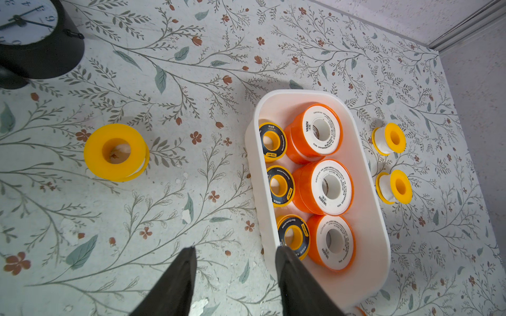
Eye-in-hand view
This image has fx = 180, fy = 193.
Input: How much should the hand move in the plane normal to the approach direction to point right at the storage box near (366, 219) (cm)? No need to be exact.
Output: Right: 18 cm and down: 10 cm.
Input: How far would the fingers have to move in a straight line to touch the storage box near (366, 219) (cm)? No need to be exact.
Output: 24 cm.
